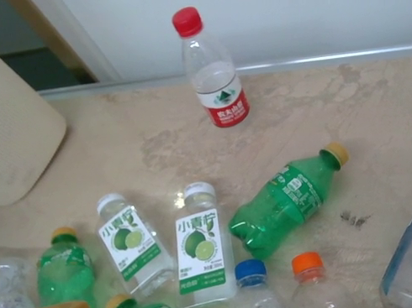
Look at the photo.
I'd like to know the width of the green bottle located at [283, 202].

60 millimeters

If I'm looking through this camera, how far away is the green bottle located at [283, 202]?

349 millimeters

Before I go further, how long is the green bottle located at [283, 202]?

156 millimeters

